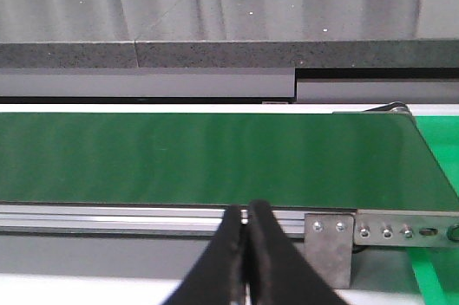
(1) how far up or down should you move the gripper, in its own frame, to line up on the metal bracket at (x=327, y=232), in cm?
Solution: 10.8 cm down
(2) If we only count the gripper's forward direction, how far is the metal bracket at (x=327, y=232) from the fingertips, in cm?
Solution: 15.4 cm
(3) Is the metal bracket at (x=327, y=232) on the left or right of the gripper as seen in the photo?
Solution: Right
